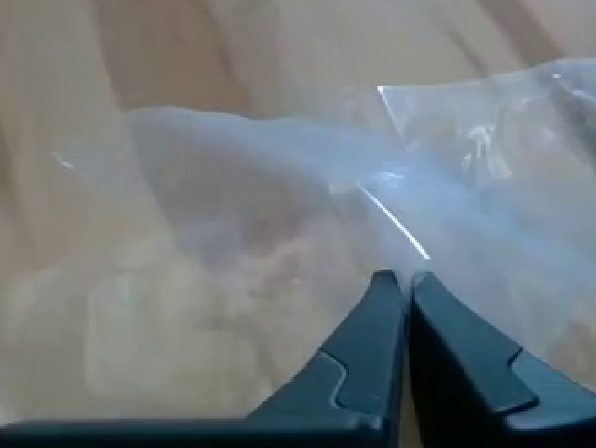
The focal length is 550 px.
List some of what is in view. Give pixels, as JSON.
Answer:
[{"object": "clear plastic wrapper", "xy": [492, 196]}]

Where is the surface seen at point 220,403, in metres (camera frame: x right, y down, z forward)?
(-0.014, 0.033, 0.104)

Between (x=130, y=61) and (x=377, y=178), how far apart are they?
0.060 meters

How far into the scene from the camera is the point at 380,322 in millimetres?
83

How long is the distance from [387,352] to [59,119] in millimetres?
90

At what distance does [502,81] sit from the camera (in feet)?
0.376

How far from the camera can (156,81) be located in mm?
124

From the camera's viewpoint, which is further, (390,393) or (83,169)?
(83,169)

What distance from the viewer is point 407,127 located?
0.388 ft

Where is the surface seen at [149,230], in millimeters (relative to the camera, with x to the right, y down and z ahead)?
(-30, 1, 117)

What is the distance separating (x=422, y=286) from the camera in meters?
0.098

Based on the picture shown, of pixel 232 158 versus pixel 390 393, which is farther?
pixel 232 158

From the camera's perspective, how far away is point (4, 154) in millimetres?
121

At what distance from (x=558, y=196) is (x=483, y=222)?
1.6 centimetres

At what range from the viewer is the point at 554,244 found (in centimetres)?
10.5

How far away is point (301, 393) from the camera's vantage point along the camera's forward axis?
2.48 inches
